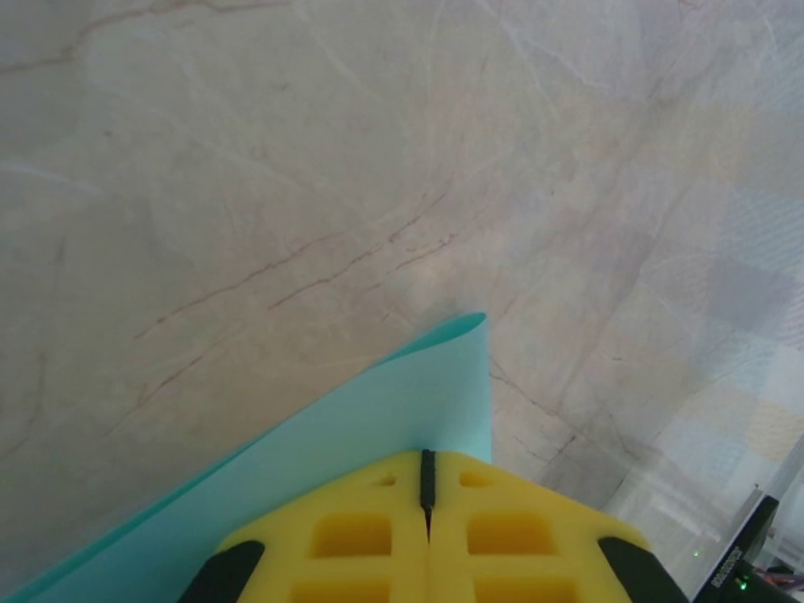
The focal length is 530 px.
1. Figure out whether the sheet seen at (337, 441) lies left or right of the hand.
Left, as far as I can tell.
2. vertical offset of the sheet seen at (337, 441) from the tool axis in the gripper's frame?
Just 1.7 cm up.
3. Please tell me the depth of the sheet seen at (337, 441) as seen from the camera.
That's 7.7 cm.
